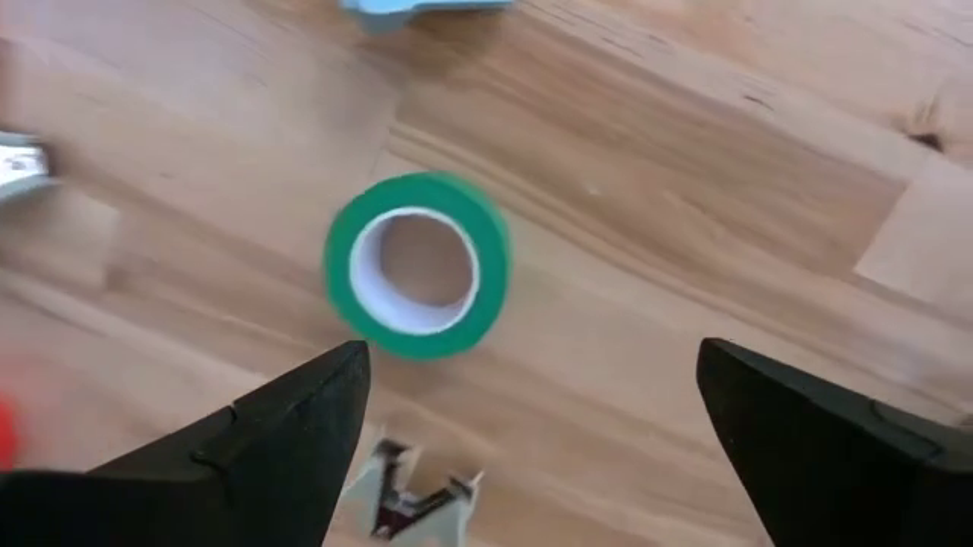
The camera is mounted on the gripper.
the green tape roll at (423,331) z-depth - 165mm
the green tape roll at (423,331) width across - 61mm
